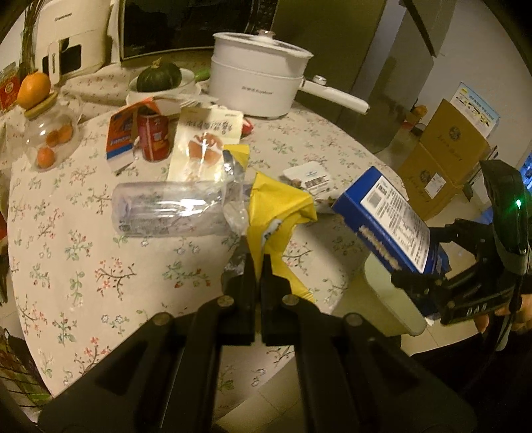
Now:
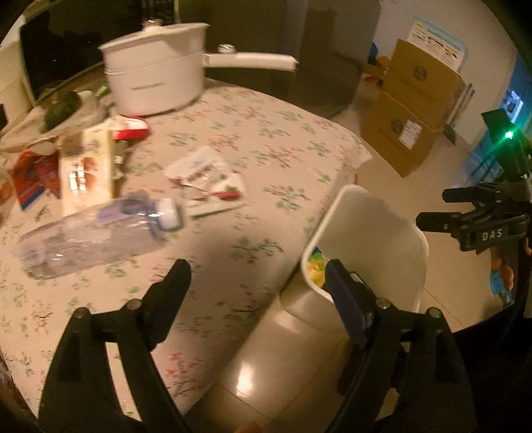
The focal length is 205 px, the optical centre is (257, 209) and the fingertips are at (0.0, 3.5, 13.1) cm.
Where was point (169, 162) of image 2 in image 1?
[277, 163]
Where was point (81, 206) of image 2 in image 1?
[194, 177]
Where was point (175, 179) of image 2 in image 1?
[295, 180]
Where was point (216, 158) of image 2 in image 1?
[326, 174]
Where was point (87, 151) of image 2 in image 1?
[213, 129]
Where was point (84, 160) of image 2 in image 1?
[208, 136]
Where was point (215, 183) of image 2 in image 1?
[321, 192]
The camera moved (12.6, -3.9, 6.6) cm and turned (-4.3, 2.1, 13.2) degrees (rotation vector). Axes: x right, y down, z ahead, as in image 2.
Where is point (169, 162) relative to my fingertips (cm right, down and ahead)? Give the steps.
Match in image 1: (277, 163)
Lens distortion: too large to triangulate
Depth ≈ 27.4 cm
Right of the camera ≈ -12.9 cm
Down from the camera ≈ -7.0 cm
From the fingertips = (right, down, depth) − fingertips = (-12.9, -7.0, 27.4) − (0.0, 3.5, 13.1) = (-12.9, -10.5, 14.3) cm
Between the fingers? no
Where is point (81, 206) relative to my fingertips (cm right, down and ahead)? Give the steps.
Match in image 1: (194, 177)
Lens distortion: too large to triangulate
Depth ≈ 19.3 cm
Right of the camera ≈ -22.9 cm
Down from the camera ≈ -0.4 cm
From the fingertips = (right, down, depth) − fingertips = (-22.9, -0.4, 19.3) − (0.0, 3.5, 13.1) = (-22.9, -3.9, 6.2) cm
Between the fingers? no
